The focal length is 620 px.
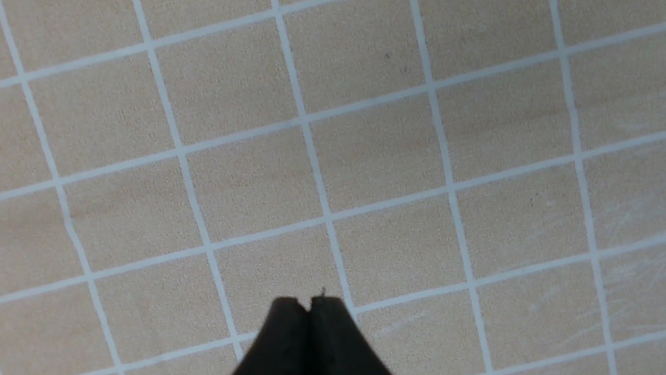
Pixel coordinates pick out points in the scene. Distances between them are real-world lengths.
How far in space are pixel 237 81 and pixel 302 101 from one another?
0.025m

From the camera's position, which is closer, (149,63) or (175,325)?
(149,63)

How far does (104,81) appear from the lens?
0.220 m

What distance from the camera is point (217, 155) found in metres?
0.228

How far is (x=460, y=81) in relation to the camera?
0.230 meters

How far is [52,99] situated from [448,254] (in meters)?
0.158

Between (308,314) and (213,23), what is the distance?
0.471 feet

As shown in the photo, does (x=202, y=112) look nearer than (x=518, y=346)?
Yes

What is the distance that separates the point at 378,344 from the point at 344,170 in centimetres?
7.2

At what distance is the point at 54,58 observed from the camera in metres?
0.217

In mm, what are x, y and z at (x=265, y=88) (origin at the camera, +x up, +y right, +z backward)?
(36, -25, -225)

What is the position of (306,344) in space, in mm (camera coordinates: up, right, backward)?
(-24, -4, -96)

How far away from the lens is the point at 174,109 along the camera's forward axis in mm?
224

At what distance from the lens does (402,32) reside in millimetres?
225

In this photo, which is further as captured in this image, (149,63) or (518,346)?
(518,346)

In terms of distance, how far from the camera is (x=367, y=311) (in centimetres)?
24.5

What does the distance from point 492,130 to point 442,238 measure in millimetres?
44

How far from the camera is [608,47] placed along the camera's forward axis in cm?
23.1

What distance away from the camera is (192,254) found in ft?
0.773

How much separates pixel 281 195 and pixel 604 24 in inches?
5.14

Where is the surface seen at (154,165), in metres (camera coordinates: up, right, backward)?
(0.008, -0.066, -0.228)
